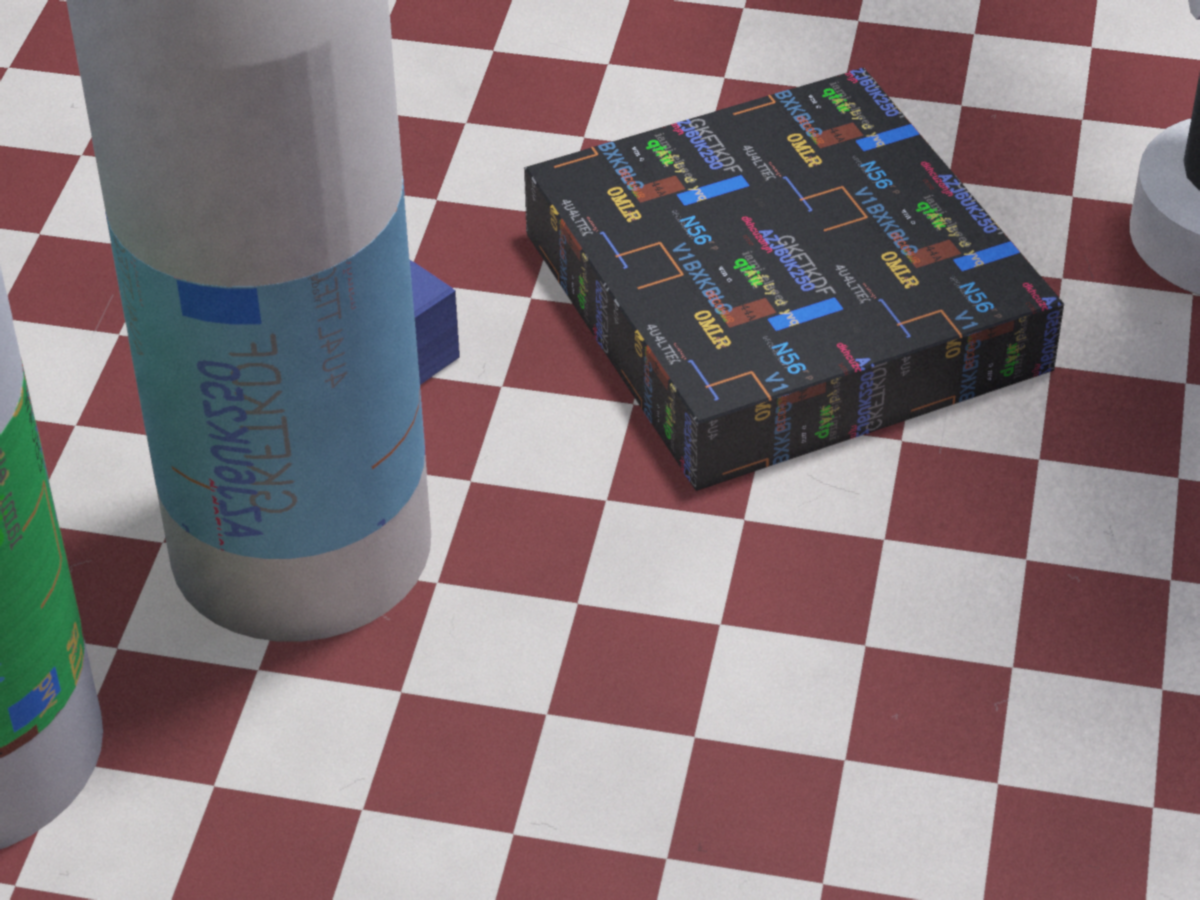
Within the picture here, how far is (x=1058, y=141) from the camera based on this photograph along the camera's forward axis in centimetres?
105.7

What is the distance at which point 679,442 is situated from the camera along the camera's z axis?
92.6 cm

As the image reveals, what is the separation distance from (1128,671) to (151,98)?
362 mm

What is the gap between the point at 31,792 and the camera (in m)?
0.817

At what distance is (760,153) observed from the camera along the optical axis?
1.000m

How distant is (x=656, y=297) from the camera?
37.23 inches

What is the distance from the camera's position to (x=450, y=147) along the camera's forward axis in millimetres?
1058

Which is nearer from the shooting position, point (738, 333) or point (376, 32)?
point (376, 32)

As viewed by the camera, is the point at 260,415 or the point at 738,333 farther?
the point at 738,333

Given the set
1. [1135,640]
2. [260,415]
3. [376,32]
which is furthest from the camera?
[1135,640]

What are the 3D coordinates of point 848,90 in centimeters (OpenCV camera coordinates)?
(9.4, -13.6, 102.6)

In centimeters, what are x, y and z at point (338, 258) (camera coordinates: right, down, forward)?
(-7.5, -5.5, 77.6)

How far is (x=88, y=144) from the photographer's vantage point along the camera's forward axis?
1.062 meters

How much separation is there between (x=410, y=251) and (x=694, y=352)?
0.143m

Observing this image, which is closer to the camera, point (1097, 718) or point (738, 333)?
point (1097, 718)

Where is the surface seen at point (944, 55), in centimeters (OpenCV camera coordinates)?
(13.9, -16.0, 109.6)

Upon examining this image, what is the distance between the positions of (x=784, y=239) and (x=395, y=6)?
9.57 inches

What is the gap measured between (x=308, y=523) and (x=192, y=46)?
0.183m

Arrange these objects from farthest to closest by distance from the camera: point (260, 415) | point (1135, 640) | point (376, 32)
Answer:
point (1135, 640) > point (260, 415) > point (376, 32)

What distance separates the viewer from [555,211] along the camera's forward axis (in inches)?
38.55

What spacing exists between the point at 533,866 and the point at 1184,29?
0.488 metres

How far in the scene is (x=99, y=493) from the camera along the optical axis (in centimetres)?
92.9

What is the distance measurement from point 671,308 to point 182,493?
19.2cm
